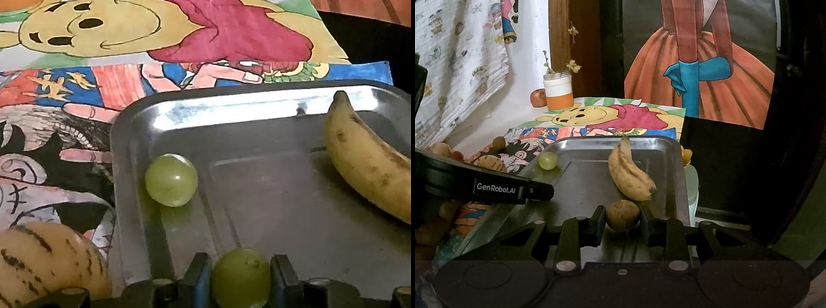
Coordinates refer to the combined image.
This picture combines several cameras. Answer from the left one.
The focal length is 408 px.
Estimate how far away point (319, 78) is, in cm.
28.9
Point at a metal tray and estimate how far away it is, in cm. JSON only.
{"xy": [400, 100], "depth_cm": 27.2}
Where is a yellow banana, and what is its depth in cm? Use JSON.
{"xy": [392, 171], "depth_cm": 19.9}
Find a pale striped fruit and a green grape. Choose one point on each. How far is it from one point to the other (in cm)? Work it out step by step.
Pale striped fruit: pixel (39, 264), depth ≈ 10.9 cm
Green grape: pixel (171, 179), depth ≈ 19.0 cm
Gap across the image ≈ 3.6 cm
Depth gap = 19.0 - 10.9 = 8.1 cm
Straight-line distance = √(gap across the image² + depth gap²) = √(3.6² + 8.1²) = 8.9 cm
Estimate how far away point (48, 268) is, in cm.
11.0
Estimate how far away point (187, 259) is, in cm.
17.7
